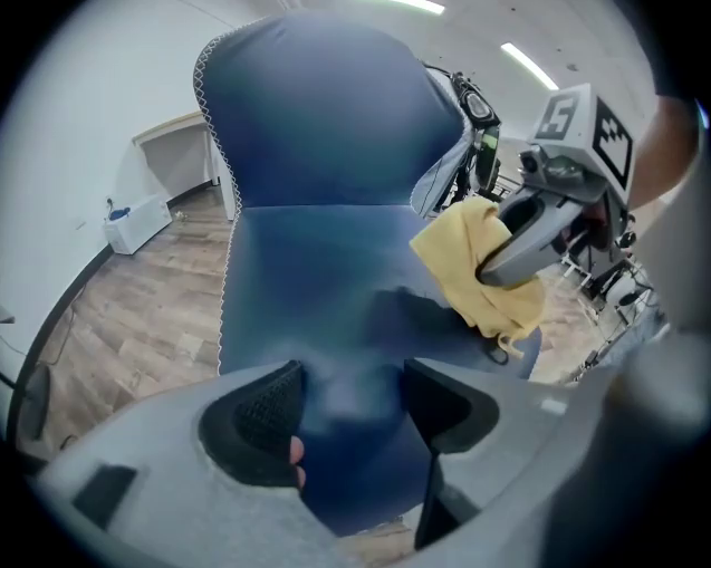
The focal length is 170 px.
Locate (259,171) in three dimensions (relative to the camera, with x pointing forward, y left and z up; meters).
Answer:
(0.211, 0.149, 0.175)

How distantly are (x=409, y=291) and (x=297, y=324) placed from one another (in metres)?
0.12

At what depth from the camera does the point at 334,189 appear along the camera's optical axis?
0.937ft

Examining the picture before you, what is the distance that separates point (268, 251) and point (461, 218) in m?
0.19

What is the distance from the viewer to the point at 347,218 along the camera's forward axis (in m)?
0.27

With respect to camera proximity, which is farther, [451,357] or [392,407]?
[451,357]

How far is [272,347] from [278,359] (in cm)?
1.0

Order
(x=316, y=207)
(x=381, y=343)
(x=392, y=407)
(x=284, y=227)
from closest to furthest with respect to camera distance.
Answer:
(x=392, y=407), (x=381, y=343), (x=284, y=227), (x=316, y=207)

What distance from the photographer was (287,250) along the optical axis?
185mm

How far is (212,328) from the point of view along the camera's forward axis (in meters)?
0.53

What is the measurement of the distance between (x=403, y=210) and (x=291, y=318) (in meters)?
0.34

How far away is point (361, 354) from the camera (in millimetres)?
120

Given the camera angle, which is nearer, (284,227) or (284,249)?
(284,249)

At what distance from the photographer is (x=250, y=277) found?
147 mm

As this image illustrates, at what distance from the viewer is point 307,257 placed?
184 millimetres

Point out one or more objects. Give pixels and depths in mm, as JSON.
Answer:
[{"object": "blue seat", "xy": [310, 266], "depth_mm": 175}, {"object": "cloth", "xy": [474, 262], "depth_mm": 119}]

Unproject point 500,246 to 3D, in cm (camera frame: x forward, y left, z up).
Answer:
(11.0, -11.8, 3.0)

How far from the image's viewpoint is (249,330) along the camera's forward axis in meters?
0.11
